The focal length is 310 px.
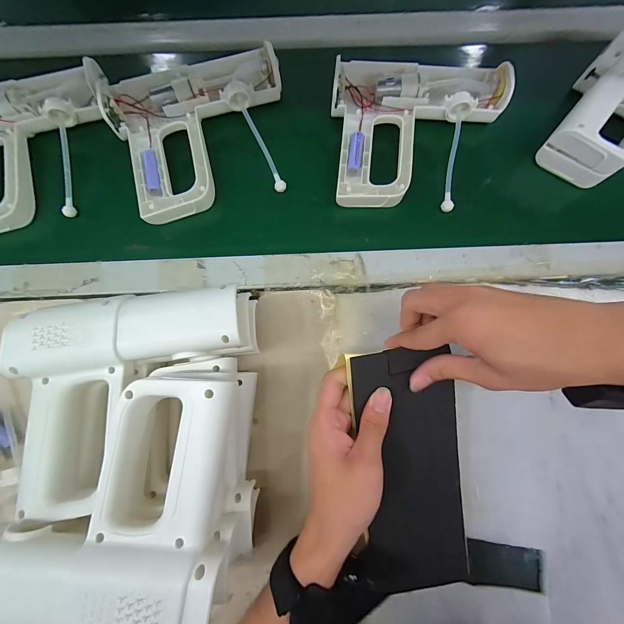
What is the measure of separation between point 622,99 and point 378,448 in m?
0.490

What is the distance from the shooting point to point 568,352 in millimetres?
187

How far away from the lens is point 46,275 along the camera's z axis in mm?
359

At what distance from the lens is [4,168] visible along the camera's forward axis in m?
0.371

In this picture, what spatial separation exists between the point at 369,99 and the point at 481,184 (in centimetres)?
17.8

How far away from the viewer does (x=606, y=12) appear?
0.438 metres

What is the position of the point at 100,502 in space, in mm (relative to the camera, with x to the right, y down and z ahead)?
(-155, 139, 224)

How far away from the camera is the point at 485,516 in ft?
1.039

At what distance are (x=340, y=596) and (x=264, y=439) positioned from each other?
149mm

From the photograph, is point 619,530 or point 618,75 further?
point 618,75

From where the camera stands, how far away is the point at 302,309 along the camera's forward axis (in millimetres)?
356

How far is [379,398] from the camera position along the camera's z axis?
0.254 meters

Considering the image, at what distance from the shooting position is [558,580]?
30.4 cm

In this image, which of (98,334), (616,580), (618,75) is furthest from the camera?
(618,75)

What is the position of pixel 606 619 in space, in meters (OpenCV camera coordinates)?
(0.282, 0.294, 0.292)

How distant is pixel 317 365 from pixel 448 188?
264mm

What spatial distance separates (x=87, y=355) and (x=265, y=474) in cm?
21.0

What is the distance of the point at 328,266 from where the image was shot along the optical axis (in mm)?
364

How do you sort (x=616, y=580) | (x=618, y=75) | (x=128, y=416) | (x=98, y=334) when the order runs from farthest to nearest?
1. (x=618, y=75)
2. (x=616, y=580)
3. (x=98, y=334)
4. (x=128, y=416)

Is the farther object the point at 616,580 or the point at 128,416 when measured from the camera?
the point at 616,580

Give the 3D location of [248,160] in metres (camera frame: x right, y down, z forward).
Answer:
(-0.079, -0.190, 0.385)

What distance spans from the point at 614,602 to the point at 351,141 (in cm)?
54.7
